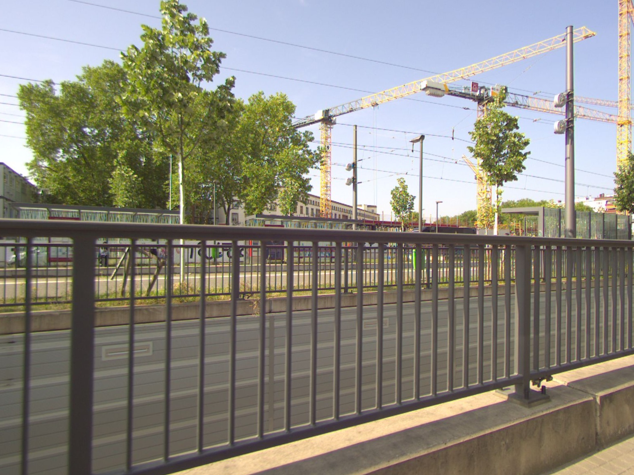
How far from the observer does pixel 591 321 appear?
3.13 metres

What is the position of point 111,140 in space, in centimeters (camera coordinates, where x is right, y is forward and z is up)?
(-2102, 4156, 952)

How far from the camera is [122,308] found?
21.5 feet

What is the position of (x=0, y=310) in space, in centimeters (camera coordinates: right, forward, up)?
(-455, 582, -101)

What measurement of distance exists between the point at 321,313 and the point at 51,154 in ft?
147

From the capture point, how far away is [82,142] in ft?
146

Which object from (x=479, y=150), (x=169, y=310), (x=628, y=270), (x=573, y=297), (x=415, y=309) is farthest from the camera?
(x=479, y=150)

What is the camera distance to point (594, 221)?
62.3 ft

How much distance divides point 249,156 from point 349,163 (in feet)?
48.8

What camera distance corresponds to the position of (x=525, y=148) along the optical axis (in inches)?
521

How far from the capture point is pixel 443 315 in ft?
32.9

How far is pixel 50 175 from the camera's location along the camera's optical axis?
42697 mm

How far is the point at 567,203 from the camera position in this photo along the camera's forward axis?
16.0m

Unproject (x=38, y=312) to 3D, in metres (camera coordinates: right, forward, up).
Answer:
(-4.02, 5.84, -1.05)

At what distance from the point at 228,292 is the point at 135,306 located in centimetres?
188

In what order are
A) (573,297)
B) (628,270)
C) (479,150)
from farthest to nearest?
(479,150)
(628,270)
(573,297)

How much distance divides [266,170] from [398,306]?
30.7 meters

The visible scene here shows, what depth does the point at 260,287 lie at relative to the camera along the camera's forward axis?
7.96 meters

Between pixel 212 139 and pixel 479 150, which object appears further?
pixel 479 150

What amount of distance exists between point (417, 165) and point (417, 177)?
39cm

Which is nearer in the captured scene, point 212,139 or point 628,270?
point 628,270

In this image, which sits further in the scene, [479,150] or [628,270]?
[479,150]

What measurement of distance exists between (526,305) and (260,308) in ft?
18.3
